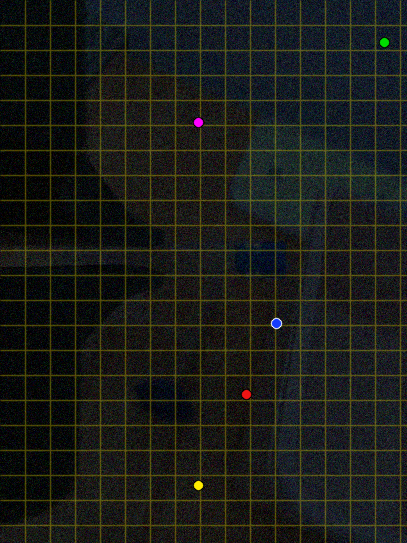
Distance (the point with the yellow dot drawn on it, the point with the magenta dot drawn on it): 49.2 cm
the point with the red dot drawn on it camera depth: 40.1 cm
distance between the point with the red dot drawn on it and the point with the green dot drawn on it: 54.4 cm
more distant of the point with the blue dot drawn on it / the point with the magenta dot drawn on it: the point with the magenta dot drawn on it
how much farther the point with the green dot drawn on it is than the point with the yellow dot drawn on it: 24.8 cm
